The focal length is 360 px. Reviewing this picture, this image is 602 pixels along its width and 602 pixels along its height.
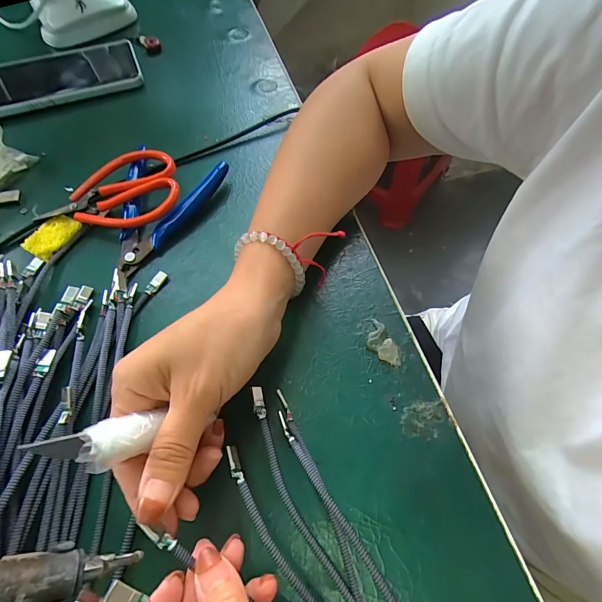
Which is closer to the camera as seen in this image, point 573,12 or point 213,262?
point 573,12

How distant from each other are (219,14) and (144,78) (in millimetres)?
157

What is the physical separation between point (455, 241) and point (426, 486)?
110.1cm

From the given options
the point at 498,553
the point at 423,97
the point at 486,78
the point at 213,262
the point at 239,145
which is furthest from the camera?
the point at 239,145

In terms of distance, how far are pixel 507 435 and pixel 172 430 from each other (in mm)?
215

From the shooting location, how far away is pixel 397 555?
0.616 feet

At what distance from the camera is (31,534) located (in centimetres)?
18.4

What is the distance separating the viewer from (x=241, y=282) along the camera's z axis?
194 millimetres

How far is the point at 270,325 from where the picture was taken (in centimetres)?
19.0

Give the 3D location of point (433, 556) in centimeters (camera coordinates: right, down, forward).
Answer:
(6.9, 13.2, 18.8)

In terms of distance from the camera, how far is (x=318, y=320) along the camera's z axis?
9.77 inches

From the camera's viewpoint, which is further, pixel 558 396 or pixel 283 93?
pixel 283 93

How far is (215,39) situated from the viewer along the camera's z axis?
41.9 centimetres

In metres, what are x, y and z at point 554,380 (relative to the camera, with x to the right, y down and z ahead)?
(0.147, 0.046, 0.211)

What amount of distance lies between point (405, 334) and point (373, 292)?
0.04 m

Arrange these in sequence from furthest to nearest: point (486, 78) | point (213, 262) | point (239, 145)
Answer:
1. point (239, 145)
2. point (213, 262)
3. point (486, 78)

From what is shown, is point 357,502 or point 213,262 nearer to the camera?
point 357,502

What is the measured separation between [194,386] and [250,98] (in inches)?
12.42

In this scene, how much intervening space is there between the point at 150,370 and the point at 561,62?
0.820 feet

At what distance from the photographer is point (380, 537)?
0.19 m

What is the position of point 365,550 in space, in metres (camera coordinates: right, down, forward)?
(0.034, 0.130, 0.189)

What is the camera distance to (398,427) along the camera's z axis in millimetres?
217

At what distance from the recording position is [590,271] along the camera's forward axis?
0.609 feet
